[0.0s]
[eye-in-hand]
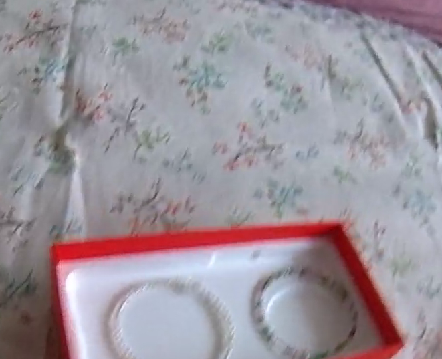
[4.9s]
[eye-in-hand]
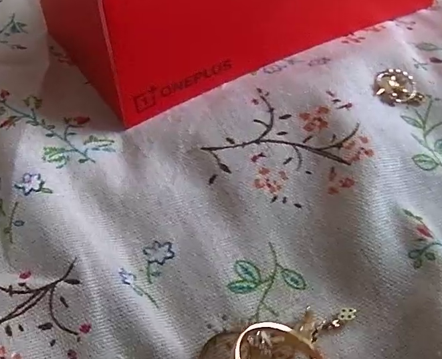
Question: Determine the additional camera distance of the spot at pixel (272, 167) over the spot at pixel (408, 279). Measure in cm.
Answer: Looks like 3.0 cm.

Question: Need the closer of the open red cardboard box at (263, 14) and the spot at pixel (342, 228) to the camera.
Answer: The spot at pixel (342, 228), it seems.

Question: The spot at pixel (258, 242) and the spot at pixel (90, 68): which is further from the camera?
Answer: The spot at pixel (90, 68), it's more distant.

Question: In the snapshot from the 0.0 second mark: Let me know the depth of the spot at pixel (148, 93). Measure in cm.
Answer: It's about 40.2 cm away.

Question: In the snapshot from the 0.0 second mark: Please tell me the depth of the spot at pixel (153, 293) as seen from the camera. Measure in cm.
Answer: About 25.7 cm.

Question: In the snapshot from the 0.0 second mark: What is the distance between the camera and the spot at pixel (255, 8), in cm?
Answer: It's roughly 53.2 cm from the lens.

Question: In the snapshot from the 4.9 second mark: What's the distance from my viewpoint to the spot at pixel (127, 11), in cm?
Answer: That's 14.8 cm.

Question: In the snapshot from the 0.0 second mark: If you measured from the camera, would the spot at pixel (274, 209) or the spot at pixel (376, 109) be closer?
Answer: It looks like the spot at pixel (274, 209) is nearer.

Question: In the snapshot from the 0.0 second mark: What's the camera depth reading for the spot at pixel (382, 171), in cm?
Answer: Maybe 43.5 cm.

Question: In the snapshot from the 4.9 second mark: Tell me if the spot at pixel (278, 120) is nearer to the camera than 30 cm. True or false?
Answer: True.

